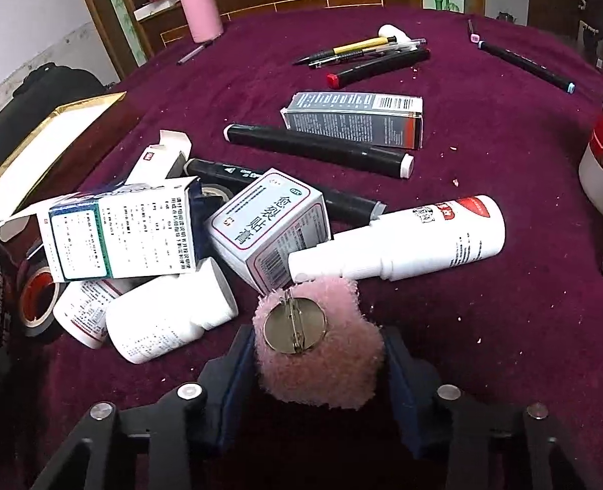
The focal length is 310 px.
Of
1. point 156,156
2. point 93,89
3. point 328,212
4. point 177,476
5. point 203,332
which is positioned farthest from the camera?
point 93,89

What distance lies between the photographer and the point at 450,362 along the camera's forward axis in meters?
0.112

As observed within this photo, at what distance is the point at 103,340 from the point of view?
13.8 centimetres

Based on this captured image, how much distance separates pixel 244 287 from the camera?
0.502 ft

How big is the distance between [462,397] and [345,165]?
156mm

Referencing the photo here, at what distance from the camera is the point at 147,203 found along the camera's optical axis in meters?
0.109

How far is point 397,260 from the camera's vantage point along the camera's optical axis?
0.125m

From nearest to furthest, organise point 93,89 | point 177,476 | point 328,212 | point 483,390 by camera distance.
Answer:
point 177,476 < point 483,390 < point 328,212 < point 93,89

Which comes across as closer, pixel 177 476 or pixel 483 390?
pixel 177 476

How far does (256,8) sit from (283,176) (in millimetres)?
1200

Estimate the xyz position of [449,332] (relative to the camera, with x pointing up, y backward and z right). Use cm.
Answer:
(-3.8, -12.0, 6.4)

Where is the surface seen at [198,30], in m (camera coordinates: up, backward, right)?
(0.440, -0.498, -0.217)

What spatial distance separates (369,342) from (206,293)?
0.068 meters

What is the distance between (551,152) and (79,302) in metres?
0.327

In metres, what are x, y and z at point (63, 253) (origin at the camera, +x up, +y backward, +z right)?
(-0.003, -0.108, -0.106)

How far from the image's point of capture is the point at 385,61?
275 millimetres

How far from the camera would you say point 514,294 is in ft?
0.399

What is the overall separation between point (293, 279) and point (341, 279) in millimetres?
22

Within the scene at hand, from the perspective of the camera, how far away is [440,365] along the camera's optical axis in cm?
11.2

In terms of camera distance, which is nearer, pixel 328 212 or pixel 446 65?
pixel 328 212

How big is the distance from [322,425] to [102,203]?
12.5 cm

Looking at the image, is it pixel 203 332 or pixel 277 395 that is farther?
pixel 203 332

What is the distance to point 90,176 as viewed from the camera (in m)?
0.268
